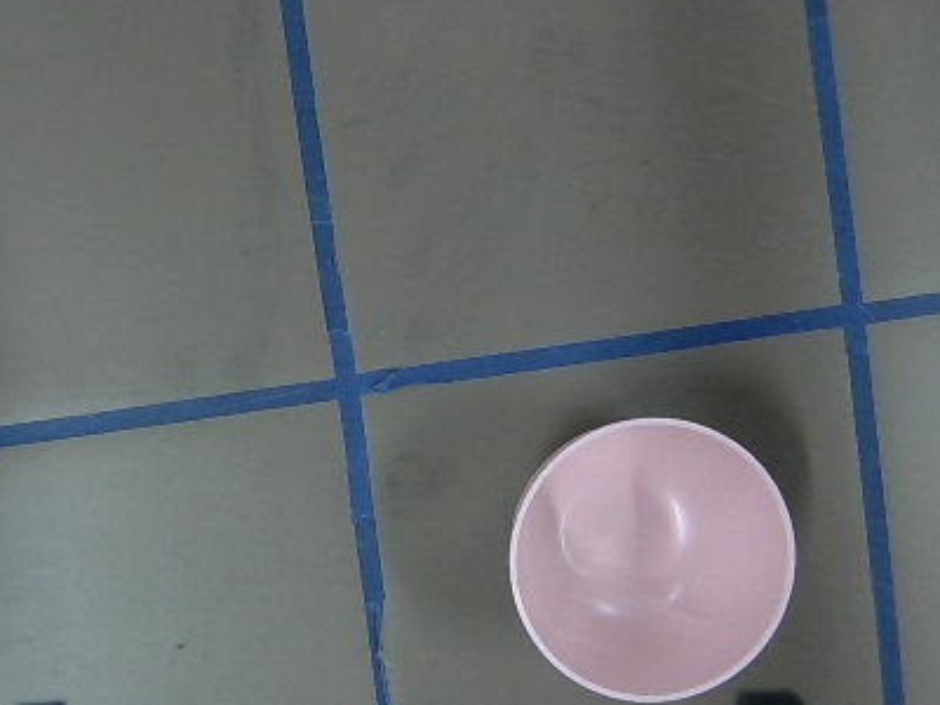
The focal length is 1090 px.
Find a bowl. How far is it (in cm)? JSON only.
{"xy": [652, 548], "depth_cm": 50.4}
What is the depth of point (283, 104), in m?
0.494
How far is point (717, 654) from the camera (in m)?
0.471
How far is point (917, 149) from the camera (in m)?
0.498
